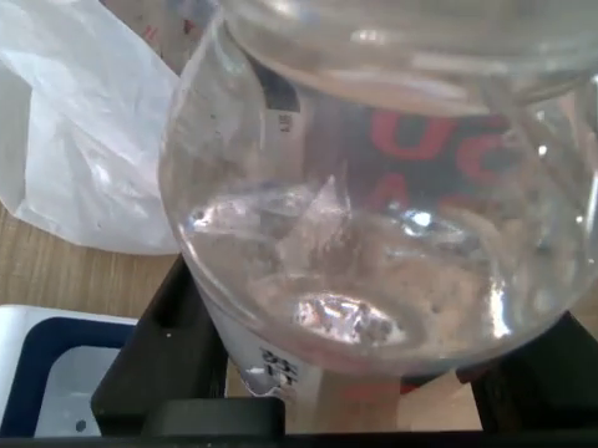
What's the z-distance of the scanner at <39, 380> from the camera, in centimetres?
Close to 19.9 centimetres.

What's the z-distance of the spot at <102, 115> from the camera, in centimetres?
Close to 17.7 centimetres.

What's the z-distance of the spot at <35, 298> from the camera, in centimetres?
Close to 22.1 centimetres.

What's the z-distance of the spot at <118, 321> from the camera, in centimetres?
Close to 22.6 centimetres.

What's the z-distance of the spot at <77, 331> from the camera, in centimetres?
Close to 21.3 centimetres.

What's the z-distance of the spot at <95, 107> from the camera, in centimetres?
Close to 17.5 centimetres.

